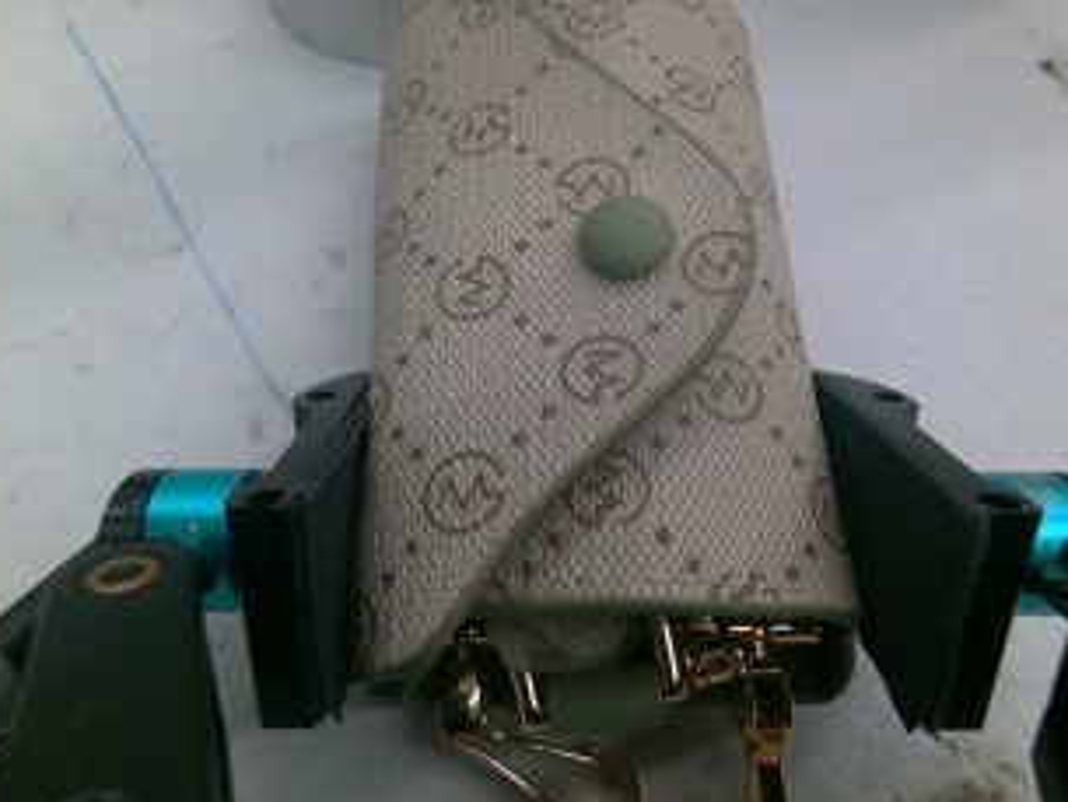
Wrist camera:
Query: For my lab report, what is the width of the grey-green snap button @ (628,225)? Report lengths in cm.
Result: ~1.0 cm.
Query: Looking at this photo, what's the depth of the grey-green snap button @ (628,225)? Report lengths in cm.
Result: ~8.4 cm.
